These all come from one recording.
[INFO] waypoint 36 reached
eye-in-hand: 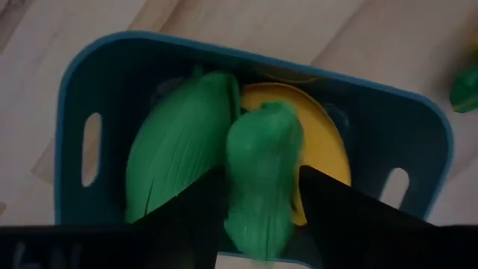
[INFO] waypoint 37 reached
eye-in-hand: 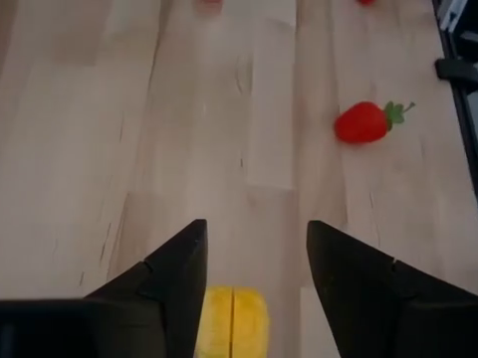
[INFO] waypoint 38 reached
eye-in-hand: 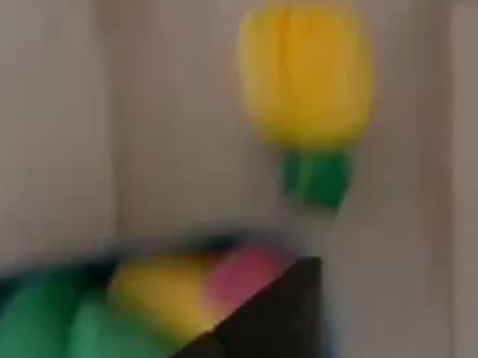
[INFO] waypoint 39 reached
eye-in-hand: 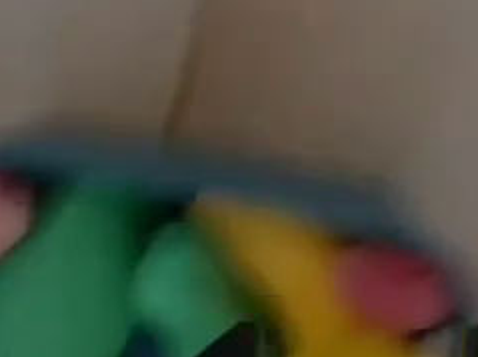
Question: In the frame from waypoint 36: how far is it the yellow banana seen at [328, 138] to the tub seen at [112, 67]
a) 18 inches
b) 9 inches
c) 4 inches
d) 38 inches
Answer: c

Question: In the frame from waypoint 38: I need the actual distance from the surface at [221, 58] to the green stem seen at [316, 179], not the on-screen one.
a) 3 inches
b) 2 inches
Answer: a

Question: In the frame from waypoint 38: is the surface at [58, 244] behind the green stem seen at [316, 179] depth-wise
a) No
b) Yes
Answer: b

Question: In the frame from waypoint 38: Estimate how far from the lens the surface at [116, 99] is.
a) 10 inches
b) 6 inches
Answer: a

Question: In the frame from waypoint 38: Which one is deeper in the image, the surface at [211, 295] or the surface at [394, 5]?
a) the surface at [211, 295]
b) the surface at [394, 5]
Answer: b

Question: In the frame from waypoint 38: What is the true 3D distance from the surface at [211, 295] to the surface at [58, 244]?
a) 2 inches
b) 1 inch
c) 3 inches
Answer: c

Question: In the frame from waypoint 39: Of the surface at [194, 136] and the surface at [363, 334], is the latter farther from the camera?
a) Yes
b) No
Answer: b

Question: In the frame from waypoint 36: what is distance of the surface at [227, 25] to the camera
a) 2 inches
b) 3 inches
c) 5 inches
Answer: c

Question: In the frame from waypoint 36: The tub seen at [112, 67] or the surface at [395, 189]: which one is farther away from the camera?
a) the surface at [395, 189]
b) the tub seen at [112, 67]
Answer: a

